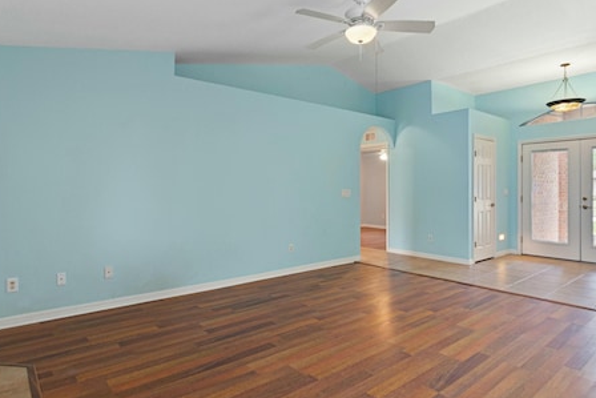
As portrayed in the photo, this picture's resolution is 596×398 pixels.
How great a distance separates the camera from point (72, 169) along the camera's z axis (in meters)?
3.74

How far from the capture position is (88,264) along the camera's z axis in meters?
3.83

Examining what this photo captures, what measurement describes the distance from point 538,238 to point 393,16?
5092 millimetres

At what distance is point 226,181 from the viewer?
189 inches

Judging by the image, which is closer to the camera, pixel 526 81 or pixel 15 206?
pixel 15 206

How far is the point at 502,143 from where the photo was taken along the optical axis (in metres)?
6.89

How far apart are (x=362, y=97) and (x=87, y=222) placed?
532 cm

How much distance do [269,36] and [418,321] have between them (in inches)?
137

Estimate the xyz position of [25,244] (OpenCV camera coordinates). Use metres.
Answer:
(-2.57, 0.43, 3.53)

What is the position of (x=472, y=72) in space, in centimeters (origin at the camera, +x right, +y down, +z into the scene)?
(289, -209, 612)

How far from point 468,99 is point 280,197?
15.0 ft

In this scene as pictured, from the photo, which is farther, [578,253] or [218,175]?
[578,253]

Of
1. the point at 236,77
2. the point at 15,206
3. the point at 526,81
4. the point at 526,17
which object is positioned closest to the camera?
the point at 15,206

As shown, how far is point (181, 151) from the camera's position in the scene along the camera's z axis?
14.5ft

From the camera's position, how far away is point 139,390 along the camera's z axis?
238 centimetres

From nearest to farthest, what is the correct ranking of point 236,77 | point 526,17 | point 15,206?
point 15,206 → point 526,17 → point 236,77

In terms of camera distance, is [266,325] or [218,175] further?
[218,175]

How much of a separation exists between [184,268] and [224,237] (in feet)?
2.04

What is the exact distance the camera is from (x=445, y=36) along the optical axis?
509 centimetres

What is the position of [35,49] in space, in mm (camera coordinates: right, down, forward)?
(-2490, -1413, 3520)

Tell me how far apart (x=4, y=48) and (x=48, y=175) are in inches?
47.0

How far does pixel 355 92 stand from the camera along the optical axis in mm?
7111

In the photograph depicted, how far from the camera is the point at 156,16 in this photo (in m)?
3.32
